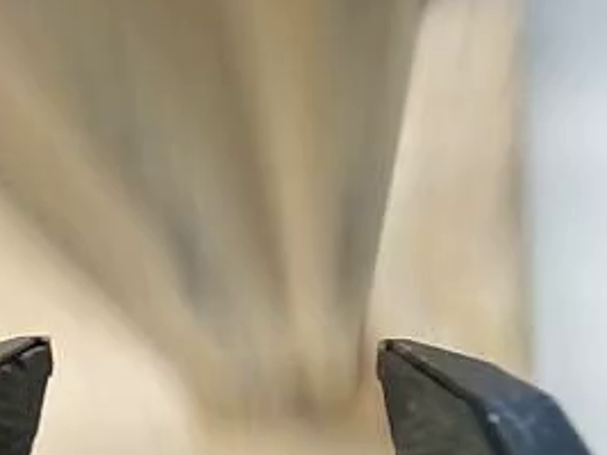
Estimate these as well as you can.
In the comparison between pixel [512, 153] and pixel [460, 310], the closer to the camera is pixel [460, 310].
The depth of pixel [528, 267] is 15.6 cm.
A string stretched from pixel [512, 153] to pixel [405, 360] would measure 10.1 cm.
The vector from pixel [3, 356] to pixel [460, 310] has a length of 10.0 cm.
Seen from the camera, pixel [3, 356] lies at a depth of 8.1 cm.
